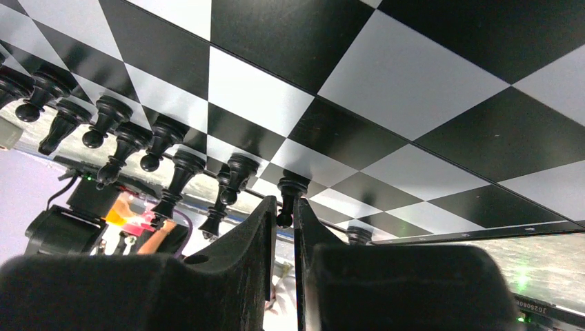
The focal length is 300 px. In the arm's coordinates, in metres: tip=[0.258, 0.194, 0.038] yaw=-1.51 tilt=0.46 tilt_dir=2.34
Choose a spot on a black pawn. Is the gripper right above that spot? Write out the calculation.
Black pawn: pixel (114, 114)
Spot straight below the gripper: (293, 183)
Error right in the image ≈ -0.087 m
Error up in the image ≈ 0.027 m
Image right, in the arm's axes = (cos(yaw), sin(yaw)) = (cos(-1.51), sin(-1.51)) = (0.061, -0.998)
Image up, in the arm's axes = (-sin(yaw), cos(yaw)) = (0.998, 0.061)
Move = error right × image right + error up × image up = -0.087 × (0.061, -0.998) + 0.027 × (0.998, 0.061) = (0.022, 0.088) m
Target = tip + move = (0.258, 0.194) + (0.022, 0.088) = (0.280, 0.282) m
Length of the move = √(0.022² + 0.088²) = 0.091 m
Lined up (within 0.02 m)? 0.091 ≥ 0.02, so no
